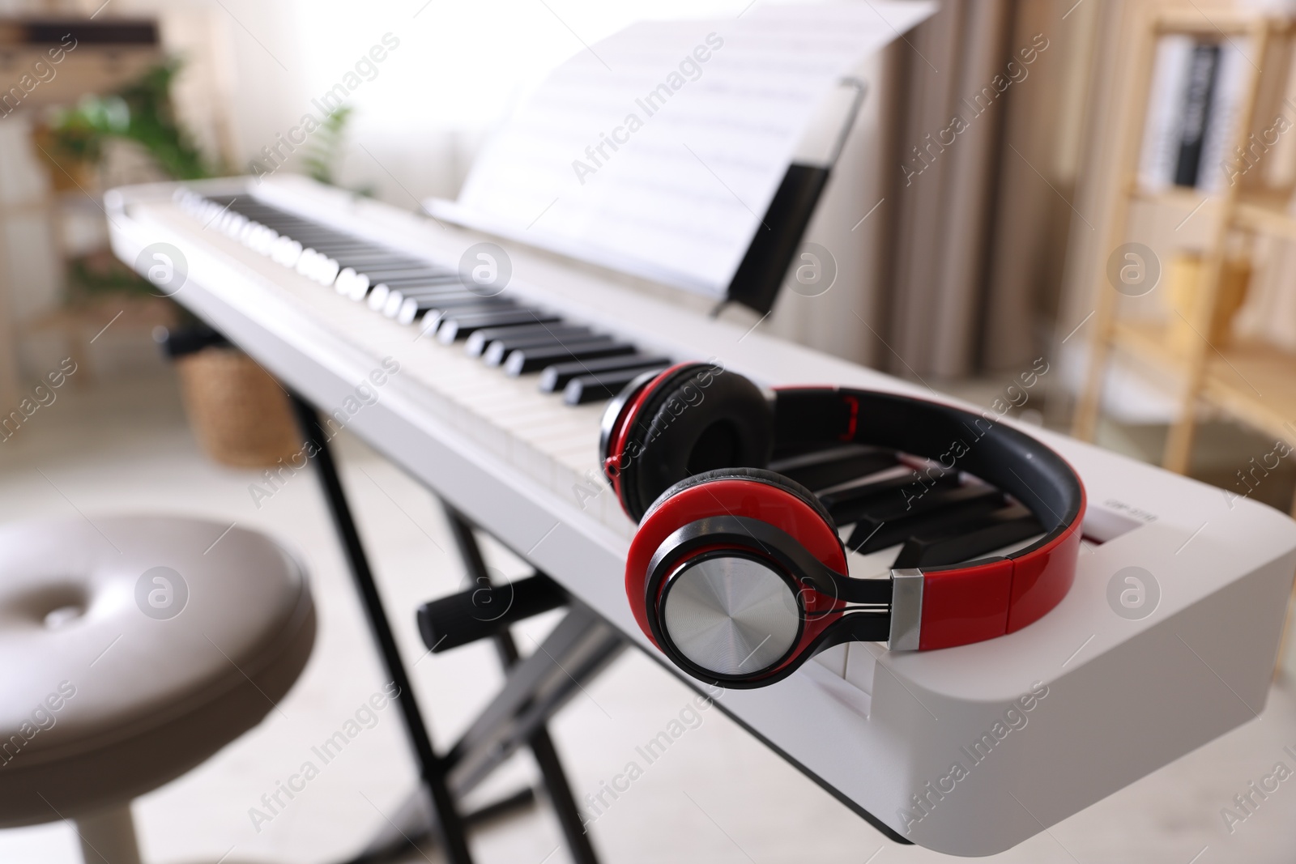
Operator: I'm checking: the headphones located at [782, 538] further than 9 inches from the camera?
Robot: yep
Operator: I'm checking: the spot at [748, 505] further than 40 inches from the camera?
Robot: nope
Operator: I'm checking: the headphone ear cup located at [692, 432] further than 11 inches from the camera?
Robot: yep
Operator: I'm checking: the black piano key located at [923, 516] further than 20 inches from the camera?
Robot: yep
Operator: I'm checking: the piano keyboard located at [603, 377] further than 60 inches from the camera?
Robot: nope
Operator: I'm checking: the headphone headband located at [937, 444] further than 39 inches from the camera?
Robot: nope
